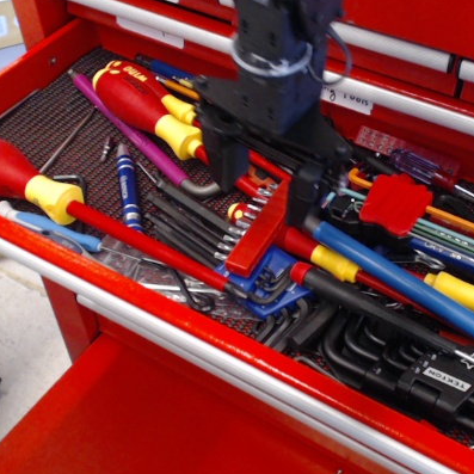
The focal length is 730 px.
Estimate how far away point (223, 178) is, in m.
0.444
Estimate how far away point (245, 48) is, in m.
0.351
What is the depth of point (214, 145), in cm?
41.4
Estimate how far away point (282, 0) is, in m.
0.323
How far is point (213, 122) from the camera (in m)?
0.406
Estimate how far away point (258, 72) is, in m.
0.345
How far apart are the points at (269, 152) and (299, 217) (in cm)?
4.2
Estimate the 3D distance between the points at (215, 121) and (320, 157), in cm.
6.5
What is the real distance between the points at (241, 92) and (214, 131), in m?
0.040
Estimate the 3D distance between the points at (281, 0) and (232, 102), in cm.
8.5
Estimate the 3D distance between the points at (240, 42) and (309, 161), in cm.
7.5
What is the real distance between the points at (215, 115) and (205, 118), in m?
0.006
